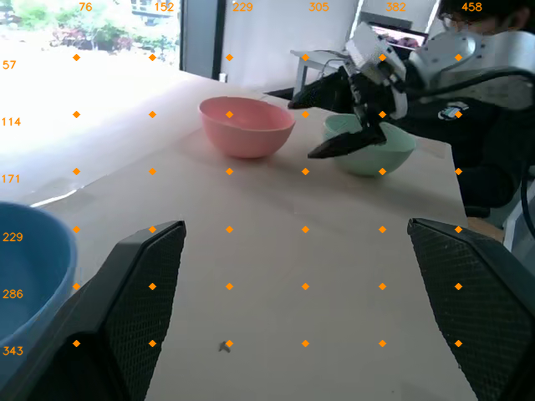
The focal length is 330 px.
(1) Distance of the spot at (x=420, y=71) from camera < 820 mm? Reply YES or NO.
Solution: YES
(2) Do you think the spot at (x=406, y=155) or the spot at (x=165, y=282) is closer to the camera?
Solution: spot at (x=165, y=282)
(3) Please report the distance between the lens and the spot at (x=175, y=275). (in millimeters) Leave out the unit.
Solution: 93
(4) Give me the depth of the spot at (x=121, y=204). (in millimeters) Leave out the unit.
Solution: 314
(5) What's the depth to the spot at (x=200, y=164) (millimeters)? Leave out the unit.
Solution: 404
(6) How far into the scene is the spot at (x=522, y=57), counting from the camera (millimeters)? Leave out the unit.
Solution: 328
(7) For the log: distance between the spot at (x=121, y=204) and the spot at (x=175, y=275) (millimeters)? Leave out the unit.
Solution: 249
